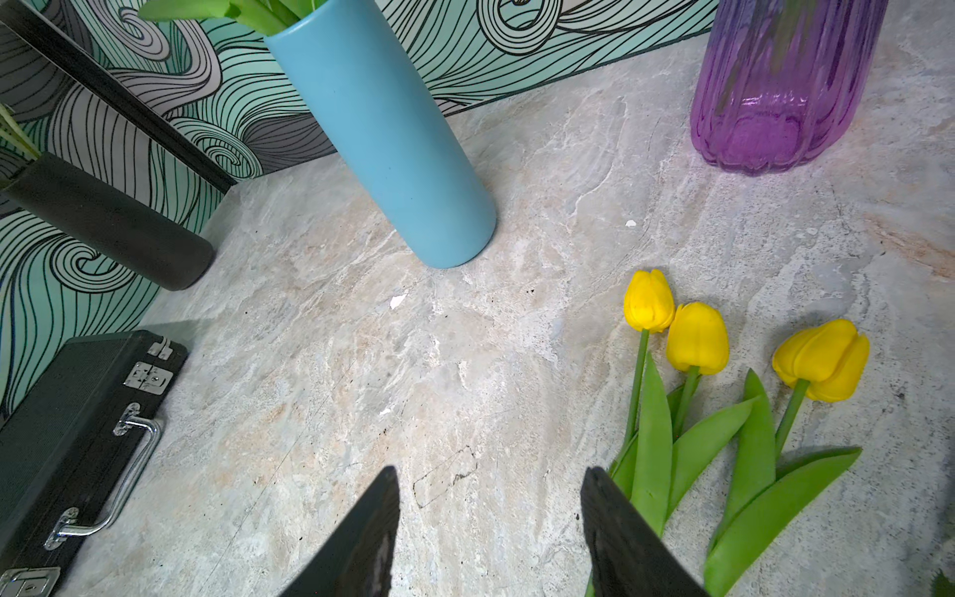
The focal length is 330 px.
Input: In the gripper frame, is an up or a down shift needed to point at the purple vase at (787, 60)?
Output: Up.
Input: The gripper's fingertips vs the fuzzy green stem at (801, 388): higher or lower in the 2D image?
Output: Lower.
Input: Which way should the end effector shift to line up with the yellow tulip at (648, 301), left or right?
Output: Right.
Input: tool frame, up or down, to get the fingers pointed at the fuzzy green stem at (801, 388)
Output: Down.
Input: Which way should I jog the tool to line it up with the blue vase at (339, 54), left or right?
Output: Left.
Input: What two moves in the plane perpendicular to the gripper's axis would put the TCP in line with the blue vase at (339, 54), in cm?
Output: Left 9.6 cm, up 12.1 cm.
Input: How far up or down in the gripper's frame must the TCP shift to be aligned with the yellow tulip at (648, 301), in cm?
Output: Down 2.2 cm.
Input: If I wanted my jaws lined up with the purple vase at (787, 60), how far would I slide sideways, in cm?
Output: Right 19.6 cm.
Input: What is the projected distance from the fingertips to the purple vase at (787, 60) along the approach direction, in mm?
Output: 199 mm.
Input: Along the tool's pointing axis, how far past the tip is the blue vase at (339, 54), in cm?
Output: 19.3 cm.
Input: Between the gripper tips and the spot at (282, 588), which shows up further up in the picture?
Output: The gripper tips.
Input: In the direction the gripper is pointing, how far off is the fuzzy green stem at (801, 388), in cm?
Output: 8.9 cm.
